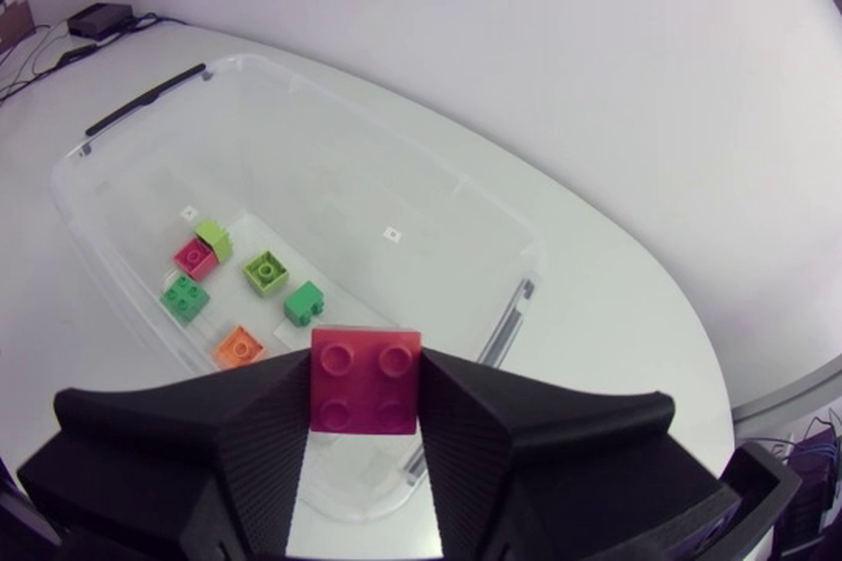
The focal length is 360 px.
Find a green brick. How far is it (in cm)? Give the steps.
Pixel: (306, 303)
Endpoints: (290, 319), (318, 290)
Apparent size = sqrt((318 - 290)^2 + (319 - 290)^2) = 40 px
Physical size: about 3.5 cm
Depth = focal length * physical size / apparent size = 360 * 3.5 / 40 = 31.5 cm
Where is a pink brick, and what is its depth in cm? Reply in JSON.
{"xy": [364, 357], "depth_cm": 9.4}
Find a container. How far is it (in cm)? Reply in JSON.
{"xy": [250, 153], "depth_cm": 30.9}
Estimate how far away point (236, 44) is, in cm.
56.6
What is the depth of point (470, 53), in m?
0.44
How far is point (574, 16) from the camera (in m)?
0.32
